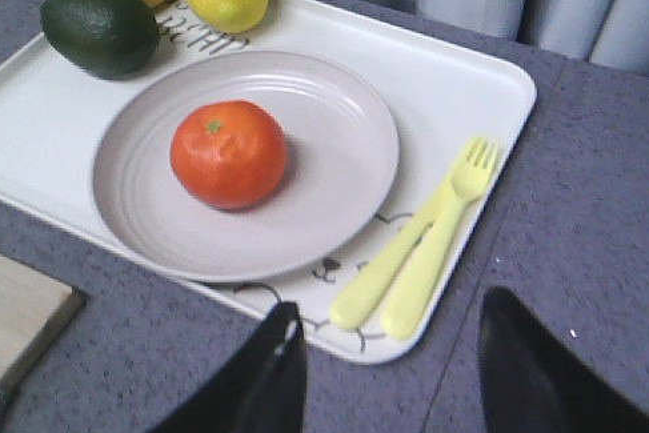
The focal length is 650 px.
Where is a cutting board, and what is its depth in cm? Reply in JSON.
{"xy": [19, 307], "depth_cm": 37.9}
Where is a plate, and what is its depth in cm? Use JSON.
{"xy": [339, 125], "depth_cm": 49.1}
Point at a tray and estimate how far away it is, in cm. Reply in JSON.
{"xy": [39, 113], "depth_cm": 50.2}
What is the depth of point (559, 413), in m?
0.08
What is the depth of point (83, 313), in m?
0.39
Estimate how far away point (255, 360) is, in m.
0.09
